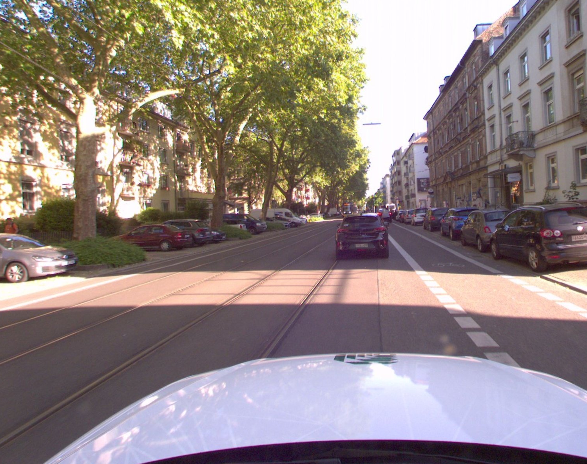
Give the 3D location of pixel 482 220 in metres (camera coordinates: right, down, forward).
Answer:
(6.80, -0.40, 12.65)

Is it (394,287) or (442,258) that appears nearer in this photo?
(394,287)

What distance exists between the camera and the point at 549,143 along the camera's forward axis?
18.6 metres

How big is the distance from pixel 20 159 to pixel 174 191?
1941 centimetres

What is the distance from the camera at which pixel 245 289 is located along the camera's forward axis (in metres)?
8.30

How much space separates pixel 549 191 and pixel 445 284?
16.4m

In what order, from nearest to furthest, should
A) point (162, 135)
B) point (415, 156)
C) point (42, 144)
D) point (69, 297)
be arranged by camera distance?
point (69, 297) < point (42, 144) < point (162, 135) < point (415, 156)

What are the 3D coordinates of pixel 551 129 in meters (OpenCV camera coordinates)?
(14.19, -5.51, 18.44)

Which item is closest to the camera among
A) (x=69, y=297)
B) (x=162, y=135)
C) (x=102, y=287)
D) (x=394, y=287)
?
(x=394, y=287)

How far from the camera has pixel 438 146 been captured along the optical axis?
160 feet

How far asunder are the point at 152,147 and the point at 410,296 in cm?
4028

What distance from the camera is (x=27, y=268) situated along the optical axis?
42.4 ft

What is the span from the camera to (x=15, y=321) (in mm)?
7286

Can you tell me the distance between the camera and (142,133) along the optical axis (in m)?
40.4

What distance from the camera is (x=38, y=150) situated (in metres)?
28.7

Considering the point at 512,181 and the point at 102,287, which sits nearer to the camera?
the point at 102,287

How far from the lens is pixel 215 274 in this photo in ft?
36.1

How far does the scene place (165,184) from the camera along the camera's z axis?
45008mm

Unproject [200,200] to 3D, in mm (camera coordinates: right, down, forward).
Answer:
(-11448, -4196, 52226)

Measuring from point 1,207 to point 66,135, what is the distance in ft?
25.1

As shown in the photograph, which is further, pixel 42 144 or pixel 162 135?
pixel 162 135

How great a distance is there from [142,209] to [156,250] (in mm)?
18343

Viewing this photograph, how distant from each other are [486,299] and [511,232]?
4585 mm
